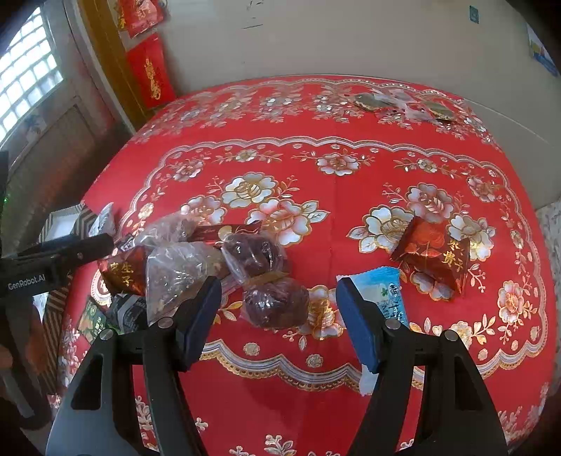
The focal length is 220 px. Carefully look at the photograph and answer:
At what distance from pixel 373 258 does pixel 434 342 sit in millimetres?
109

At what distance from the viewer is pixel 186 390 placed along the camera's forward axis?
12.8 cm

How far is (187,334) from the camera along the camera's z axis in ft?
0.225

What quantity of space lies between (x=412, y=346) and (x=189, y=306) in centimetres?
9.2

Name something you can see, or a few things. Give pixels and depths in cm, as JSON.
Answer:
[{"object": "blue packet", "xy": [382, 291], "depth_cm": 13.1}]

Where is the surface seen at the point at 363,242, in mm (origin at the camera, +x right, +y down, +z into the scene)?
(74, 11, 176)

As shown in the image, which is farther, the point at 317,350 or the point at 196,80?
the point at 196,80

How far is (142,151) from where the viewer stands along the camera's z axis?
36.2 cm

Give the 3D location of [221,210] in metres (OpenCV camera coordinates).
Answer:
(-0.060, -0.020, 0.224)

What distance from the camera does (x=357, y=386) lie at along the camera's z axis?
11.5 cm

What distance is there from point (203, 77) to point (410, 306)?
0.698 meters

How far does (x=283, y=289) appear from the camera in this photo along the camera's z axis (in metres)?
0.127

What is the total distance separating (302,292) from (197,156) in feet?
0.836

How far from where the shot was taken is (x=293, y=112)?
1.051ft

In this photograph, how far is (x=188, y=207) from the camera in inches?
9.32

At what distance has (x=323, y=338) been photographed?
14.0cm

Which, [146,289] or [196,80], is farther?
[196,80]
